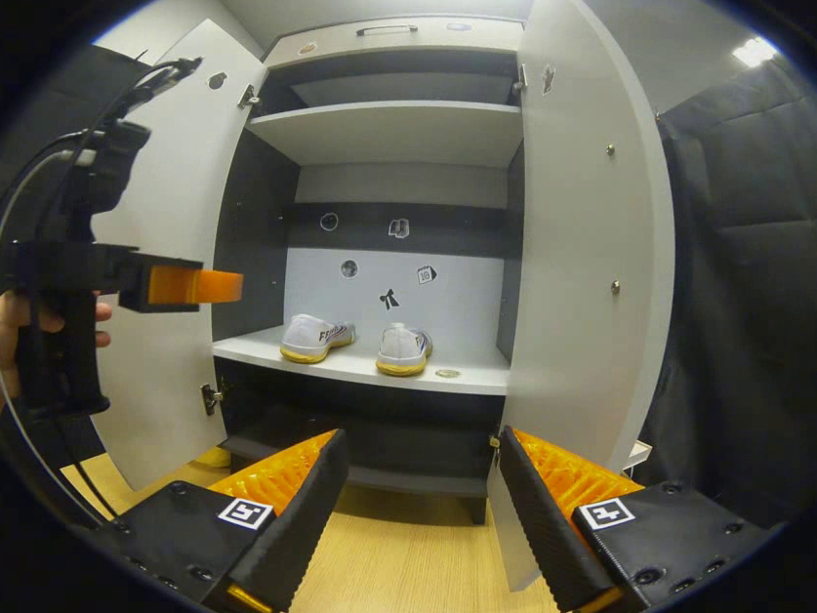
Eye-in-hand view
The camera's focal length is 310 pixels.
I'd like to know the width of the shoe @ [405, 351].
Approximately 6cm.
